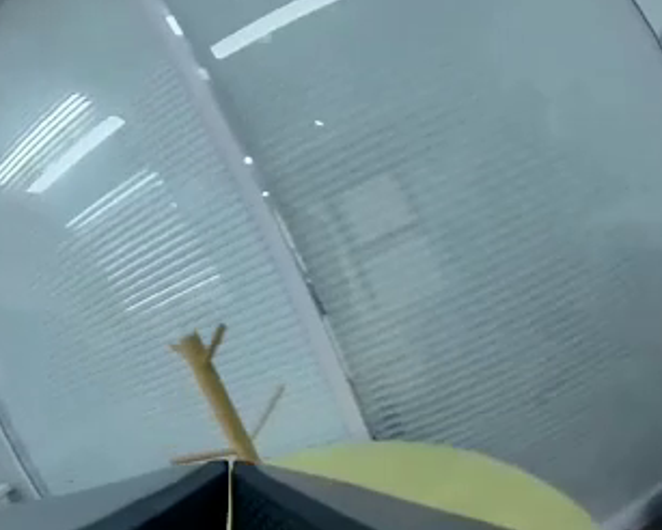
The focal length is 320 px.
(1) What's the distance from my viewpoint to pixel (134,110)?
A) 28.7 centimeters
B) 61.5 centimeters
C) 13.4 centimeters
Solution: B
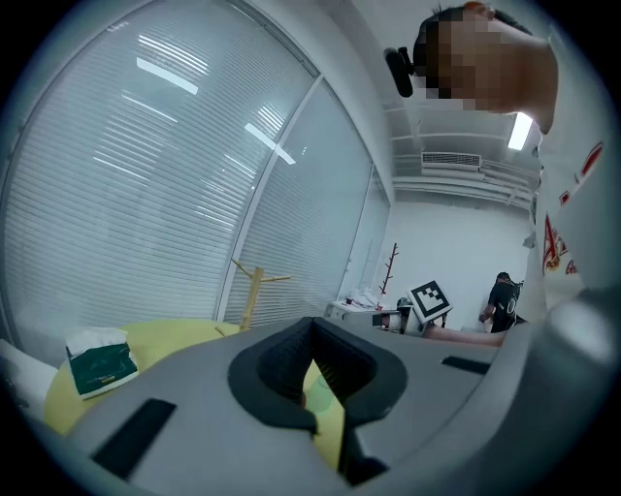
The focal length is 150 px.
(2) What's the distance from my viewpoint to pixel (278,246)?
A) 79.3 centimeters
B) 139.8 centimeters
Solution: A
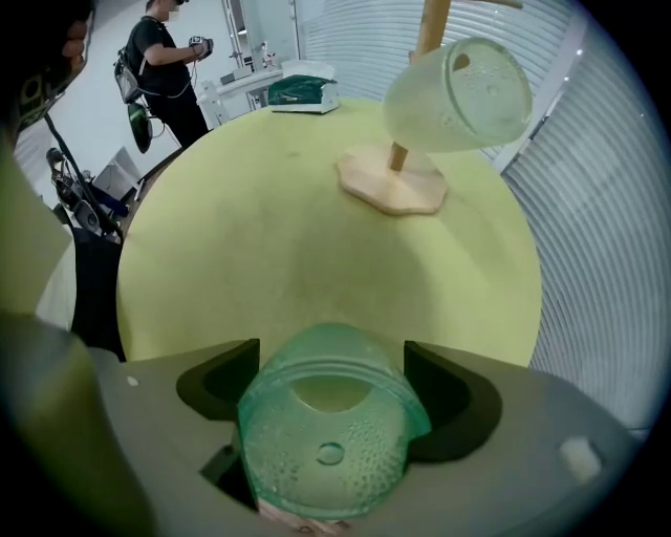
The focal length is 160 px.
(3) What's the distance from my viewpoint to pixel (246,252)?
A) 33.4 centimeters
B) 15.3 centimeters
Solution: B
